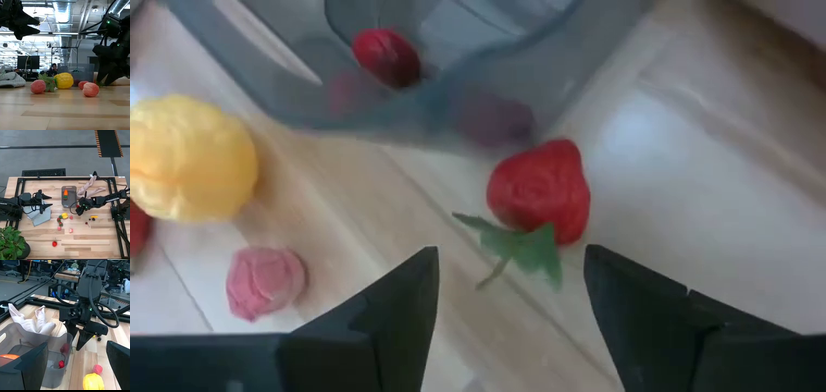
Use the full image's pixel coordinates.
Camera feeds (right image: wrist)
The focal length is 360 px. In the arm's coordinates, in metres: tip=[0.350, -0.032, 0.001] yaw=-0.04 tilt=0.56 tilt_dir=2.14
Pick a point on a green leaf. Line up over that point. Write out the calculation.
Green leaf: at (537, 251)
Spot straight below the gripper: (522, 255)
Gap right in the image ≈ 0.005 m
Gap up in the image ≈ 0.002 m
Image right, in the arm's axes = (cos(yaw), sin(yaw)) = (cos(-0.04), sin(-0.04)) = (0.999, -0.040)
Image up, in the arm's axes = (-sin(yaw), cos(yaw)) = (0.040, 0.999)
Move = gap right × image right + gap up × image up = 0.005 × (0.999, -0.040) + 0.002 × (0.040, 0.999) = (0.005, 0.002) m
New position = tip + move = (0.350, -0.032) + (0.005, 0.002) = (0.355, -0.030) m
Distance to move = √(0.005² + 0.002²) = 0.005 m
Already lined up (within 0.02 m)? 0.005 < 0.02, so yes
